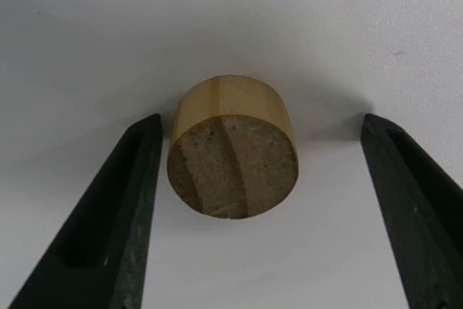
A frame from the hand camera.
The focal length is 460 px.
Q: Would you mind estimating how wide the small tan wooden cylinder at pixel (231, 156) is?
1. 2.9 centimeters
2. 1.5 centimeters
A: 1
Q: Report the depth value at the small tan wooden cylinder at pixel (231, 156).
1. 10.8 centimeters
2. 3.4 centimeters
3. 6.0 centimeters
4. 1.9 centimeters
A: 1
